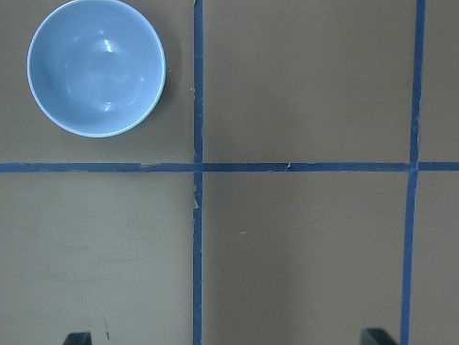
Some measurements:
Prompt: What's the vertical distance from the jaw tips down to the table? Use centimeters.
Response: The drop is 33.5 centimetres.

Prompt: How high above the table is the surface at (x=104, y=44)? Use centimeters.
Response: Its height is 1.5 centimetres.

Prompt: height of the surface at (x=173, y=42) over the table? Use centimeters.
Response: Its height is 0.0 centimetres.

